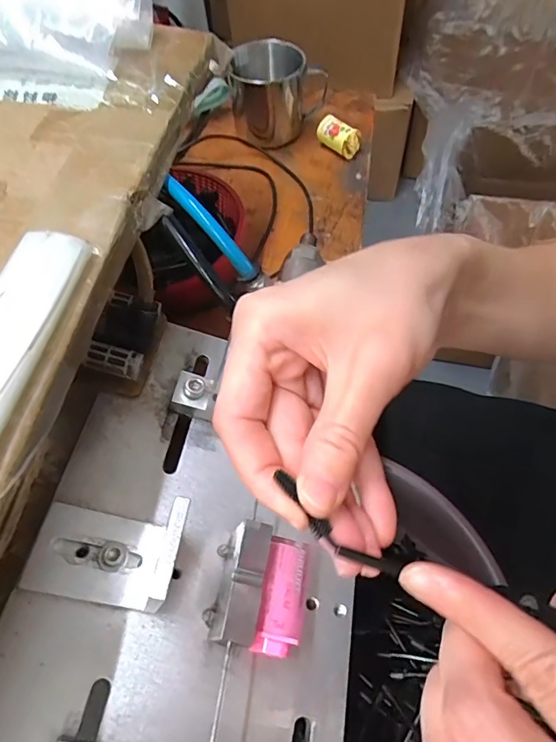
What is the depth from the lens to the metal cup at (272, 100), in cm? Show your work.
Opposite edges: (276, 38), (276, 149)
Physical size parallel to the image plane ≈ 10.6 cm
Size in pixels = 149 - 38 = 111 px
Focal length ≈ 470 px
Depth = focal length * physical size / size in pixels = 470 * 10.6 / 111 = 44.9 cm
